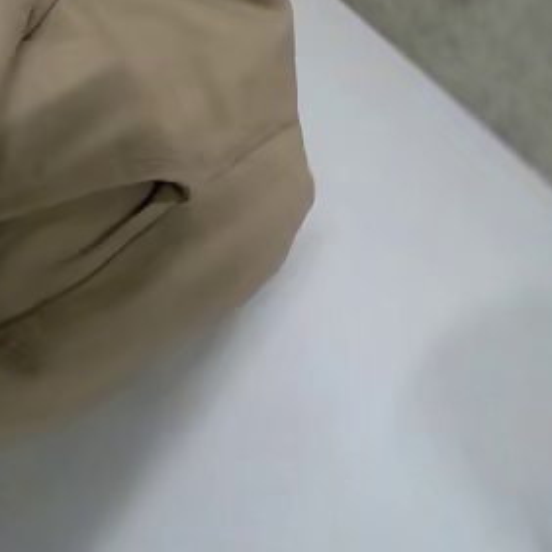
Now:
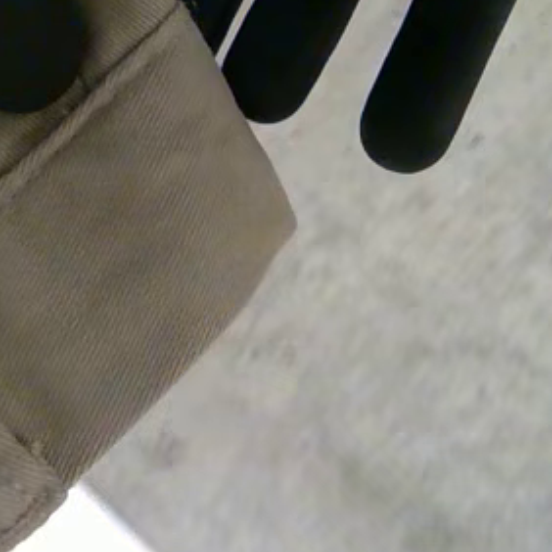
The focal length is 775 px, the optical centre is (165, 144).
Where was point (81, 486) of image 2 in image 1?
[372, 27]
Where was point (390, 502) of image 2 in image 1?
out of view
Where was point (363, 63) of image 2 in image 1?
out of view
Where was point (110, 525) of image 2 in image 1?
[403, 59]
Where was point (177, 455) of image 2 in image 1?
out of view
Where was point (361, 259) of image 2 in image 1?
out of view
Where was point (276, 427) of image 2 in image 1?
out of view
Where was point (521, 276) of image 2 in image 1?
out of view
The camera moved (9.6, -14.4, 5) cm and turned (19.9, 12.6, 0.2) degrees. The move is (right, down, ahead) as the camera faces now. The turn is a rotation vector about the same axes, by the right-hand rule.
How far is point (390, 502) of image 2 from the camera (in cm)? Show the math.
Same point in image 1: out of view, so can't triangulate
Depth by eye ≈ 55.6 cm
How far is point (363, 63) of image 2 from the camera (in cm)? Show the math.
Same point in image 1: out of view, so can't triangulate
Depth by eye ≈ 57.8 cm
